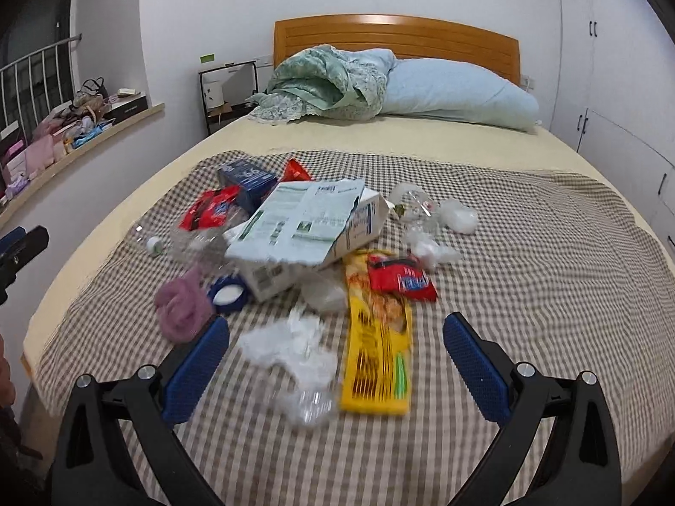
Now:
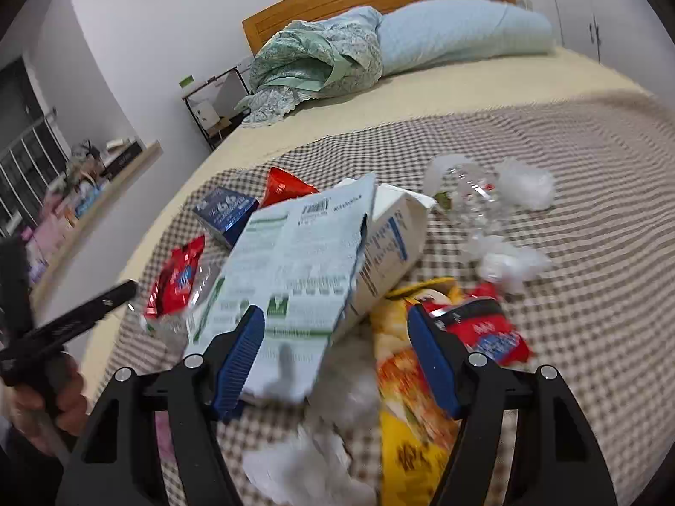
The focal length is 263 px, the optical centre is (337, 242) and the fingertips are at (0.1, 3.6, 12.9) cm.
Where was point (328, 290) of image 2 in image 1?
[334, 224]
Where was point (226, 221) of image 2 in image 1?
[252, 184]
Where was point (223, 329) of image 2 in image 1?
[265, 233]
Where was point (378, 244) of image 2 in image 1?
[358, 216]
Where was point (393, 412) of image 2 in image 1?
[356, 295]
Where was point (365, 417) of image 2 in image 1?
[336, 301]
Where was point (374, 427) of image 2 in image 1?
[340, 310]
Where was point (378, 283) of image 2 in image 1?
[351, 240]
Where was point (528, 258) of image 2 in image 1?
[444, 249]
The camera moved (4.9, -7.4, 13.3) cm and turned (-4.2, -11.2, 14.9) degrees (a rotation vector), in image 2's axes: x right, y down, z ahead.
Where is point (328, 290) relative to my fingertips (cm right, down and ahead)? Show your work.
Same point in image 1: (334, 224)
Lens distortion: small
With the camera's turn undone = (334, 224) rotated by (4.2, 11.2, -14.9) degrees = (378, 199)
Parallax in y = 199 - 290 = -91 px
Pixels from centre = 199 - 242 = -43 px
Depth = (focal length × move down - pixels from centre × move ahead) / parallax = (263 × (-7.4) - (-43) × 13.3) / (-91) = (-1946.2 - (-571.9)) / (-91) = -1374.3 / (-91) = 15.1 cm
Right of the camera = (x - centre x) × depth / focal length = (328 - 337) × 15.1 / 263 = -0.5 cm
Down from the camera = (y - centre y) × depth / focal length = (290 - 242) × 15.1 / 263 = 2.8 cm
From the fingertips = (right, down, depth) - fingertips = (-0.5, 2.8, 15.1) - (0.1, 3.6, 12.9) = (-0.6, -0.8, 2.2) cm
If I closed now, would that point be between the fingertips? no
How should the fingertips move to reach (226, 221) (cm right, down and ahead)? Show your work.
Same point in image 1: (252, 184)
Lens distortion: small
With the camera's turn undone = (252, 184) rotated by (4.2, 11.2, -14.9) degrees = (291, 184)
Parallax in x = 291 - 226 = 65 px
Pixels from centre = 291 - 337 = -46 px
Depth = (focal length × move right - pixels from centre × move ahead) / parallax = (263 × 4.9 - (-46) × 13.3) / 65 = (1288.7 - (-611.8)) / 65 = 1900.5 / 65 = 29.2 cm
Right of the camera ≈ -13.2 cm
Down from the camera ≈ -2.5 cm
From the fingertips = (right, down, depth) - fingertips = (-13.2, -2.5, 29.2) - (0.1, 3.6, 12.9) = (-13.3, -6.1, 16.3) cm
If I closed now, would that point be between the fingertips? no
